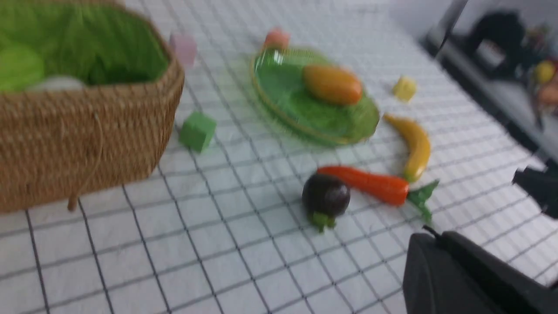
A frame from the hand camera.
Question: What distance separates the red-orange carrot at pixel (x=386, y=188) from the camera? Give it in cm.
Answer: Maybe 57.9 cm.

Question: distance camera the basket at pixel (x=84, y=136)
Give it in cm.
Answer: Depth: 36.1 cm.

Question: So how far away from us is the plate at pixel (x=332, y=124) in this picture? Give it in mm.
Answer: It's 689 mm away.

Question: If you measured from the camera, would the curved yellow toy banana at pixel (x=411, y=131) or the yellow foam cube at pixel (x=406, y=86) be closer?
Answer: The curved yellow toy banana is closer to the camera.

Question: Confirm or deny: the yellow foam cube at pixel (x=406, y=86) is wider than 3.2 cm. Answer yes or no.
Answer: yes

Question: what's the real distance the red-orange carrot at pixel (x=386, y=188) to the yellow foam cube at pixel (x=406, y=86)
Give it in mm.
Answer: Roughly 353 mm.

